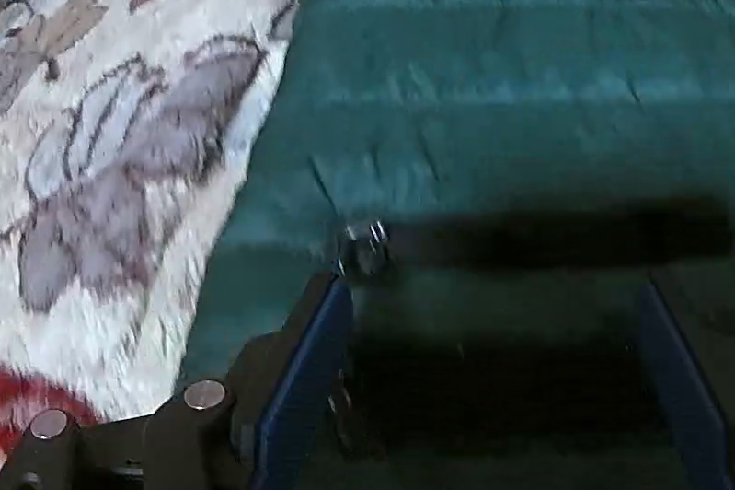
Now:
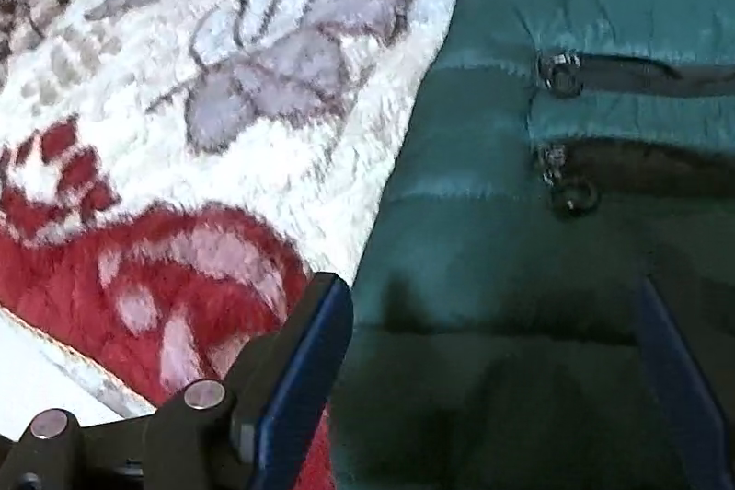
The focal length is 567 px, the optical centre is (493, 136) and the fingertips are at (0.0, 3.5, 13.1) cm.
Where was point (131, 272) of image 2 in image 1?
out of view
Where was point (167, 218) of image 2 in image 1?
[7, 382]
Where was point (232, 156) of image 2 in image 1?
[54, 320]
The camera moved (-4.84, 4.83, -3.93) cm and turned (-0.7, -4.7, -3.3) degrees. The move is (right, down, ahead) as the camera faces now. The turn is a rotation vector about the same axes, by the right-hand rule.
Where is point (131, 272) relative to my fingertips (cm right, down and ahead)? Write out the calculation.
In image 1: out of view, so can't triangulate
Depth by eye ≈ 18.6 cm
Right of the camera ≈ -14.3 cm
Down from the camera ≈ 5.4 cm
Offset = (right, down, depth) − fingertips = (-14.3, 5.4, 18.6) − (0.0, 3.5, 13.1) = (-14.3, 1.9, 5.5) cm
If I closed now, would that point be between the fingertips? no
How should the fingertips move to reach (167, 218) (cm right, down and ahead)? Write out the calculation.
In image 1: (7, 382)
Lens distortion: too large to triangulate
Depth by eye ≈ 19.4 cm
Right of the camera ≈ -12.7 cm
Down from the camera ≈ 3.2 cm
Offset = (right, down, depth) − fingertips = (-12.7, 3.2, 19.4) − (0.0, 3.5, 13.1) = (-12.7, -0.3, 6.3) cm
If I closed now, would that point be between the fingertips? no
